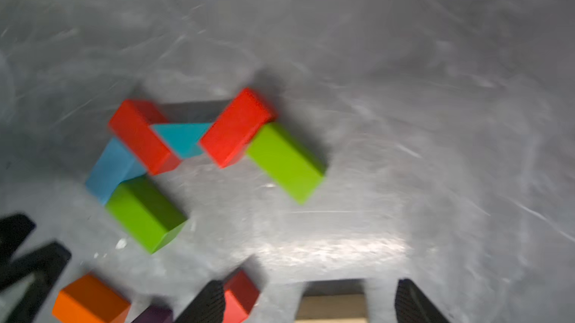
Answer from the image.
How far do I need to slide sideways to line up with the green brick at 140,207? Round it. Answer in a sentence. Compared with the fingertips, the green brick at 140,207 sits off to the side by 6 in left.
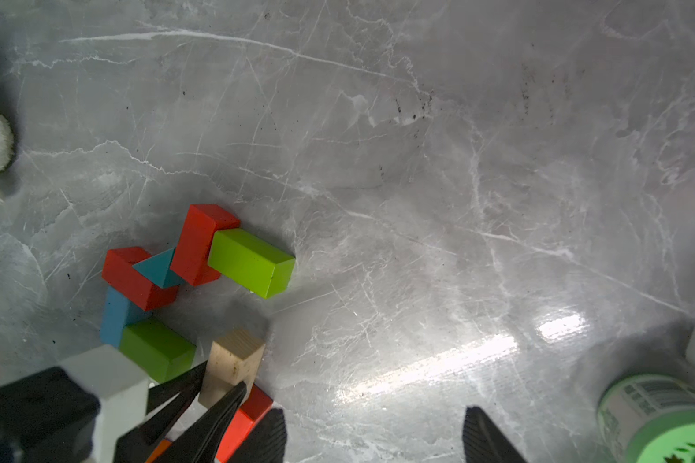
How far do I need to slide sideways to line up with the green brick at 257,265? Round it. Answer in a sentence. Compared with the fingertips, the green brick at 257,265 sits off to the side by 3 in left.
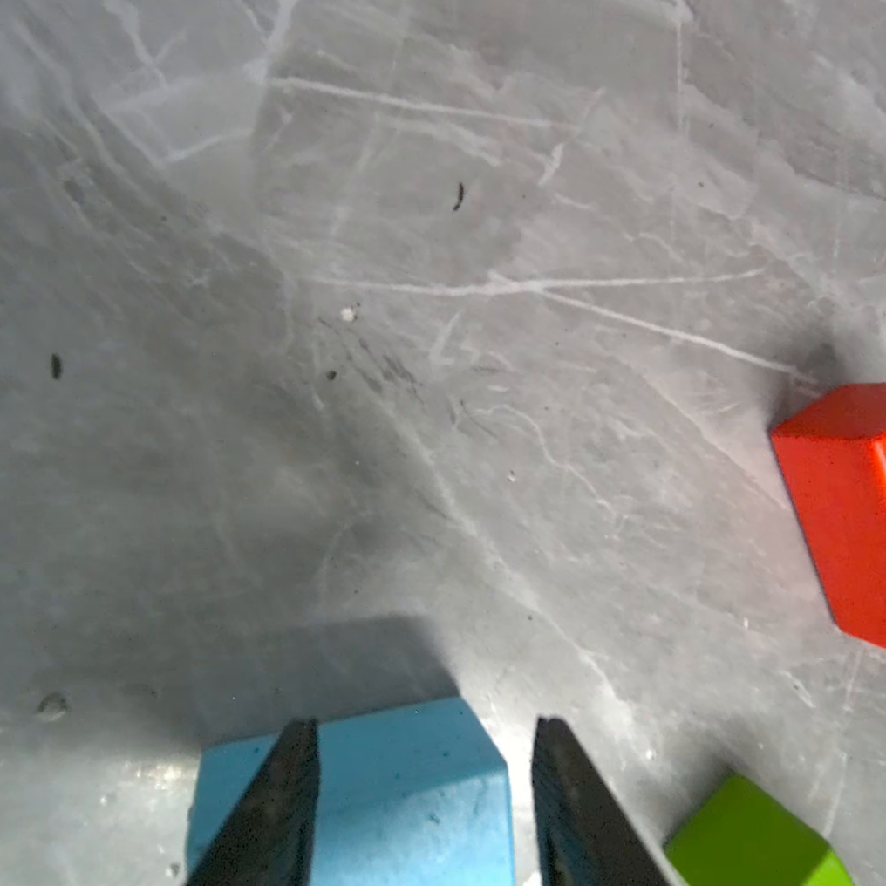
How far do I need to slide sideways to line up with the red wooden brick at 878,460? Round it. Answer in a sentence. Compared with the fingertips, the red wooden brick at 878,460 sits off to the side by 4 in right.
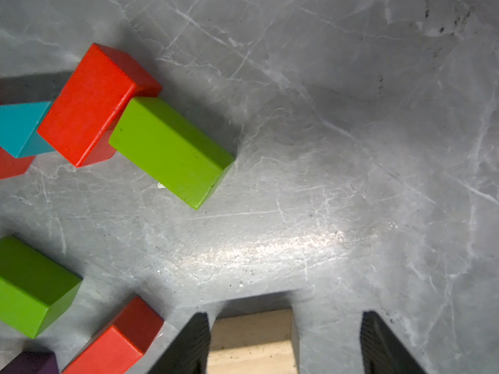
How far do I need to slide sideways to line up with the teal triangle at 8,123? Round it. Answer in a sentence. Compared with the fingertips, the teal triangle at 8,123 sits off to the side by 6 in left.
